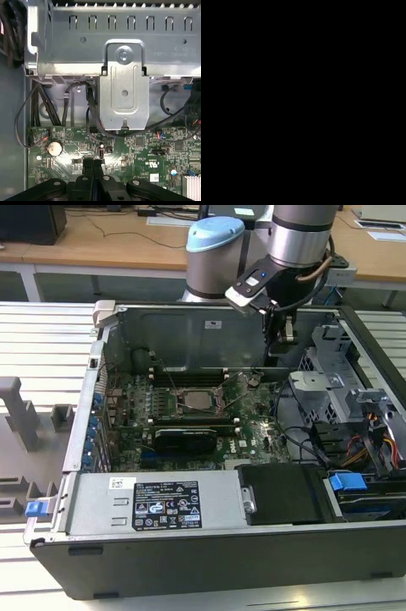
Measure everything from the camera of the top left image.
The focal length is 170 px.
Could you tell me the width of the coin battery seen at 54,147? (in centimetres)
About 2.1 cm, judging by the image.

What's the depth of the coin battery seen at 54,147 in this frame? (in centimetres)
23.8 cm.

